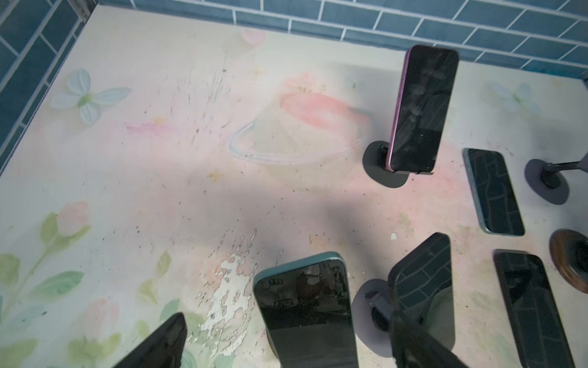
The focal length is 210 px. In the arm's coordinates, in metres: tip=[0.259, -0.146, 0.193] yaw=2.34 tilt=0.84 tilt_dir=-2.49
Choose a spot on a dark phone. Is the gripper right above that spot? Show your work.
Dark phone: pixel (495, 201)
Spot straight below the gripper: (272, 307)
Offset right in the image ≈ 0.383 m
Offset up in the image ≈ 0.137 m
Image right, in the arm's axes = (cos(yaw), sin(yaw)) = (cos(2.34), sin(2.34)) = (-0.696, 0.718)
Image up, in the arm's axes = (-sin(yaw), cos(yaw)) = (-0.718, -0.696)
Move = offset right × image right + offset up × image up = 0.383 × (-0.696, 0.718) + 0.137 × (-0.718, -0.696) = (-0.365, 0.180) m
Target = tip + move = (0.259, -0.146) + (-0.365, 0.180) = (-0.106, 0.034) m
Distance to move = √((-0.365)² + 0.180²) = 0.407 m
Lined up (within 0.02 m)? 0.407 ≥ 0.02, so no
